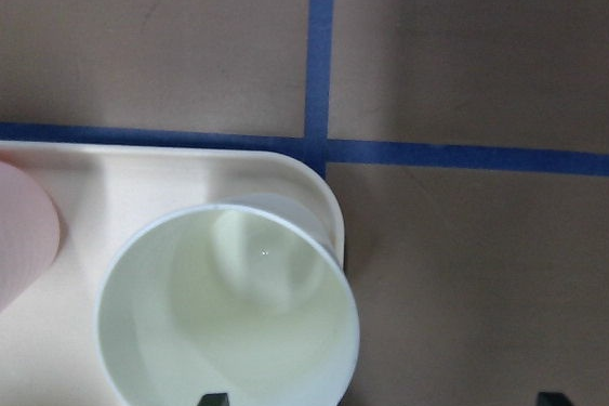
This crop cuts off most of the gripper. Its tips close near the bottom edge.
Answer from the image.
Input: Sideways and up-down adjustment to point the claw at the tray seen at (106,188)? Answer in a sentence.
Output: To face the tray head-on, the hand should translate 11.8cm to the left and 6.5cm up.
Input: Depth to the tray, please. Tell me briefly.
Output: The camera's distance to the tray comes out to 21.7cm.
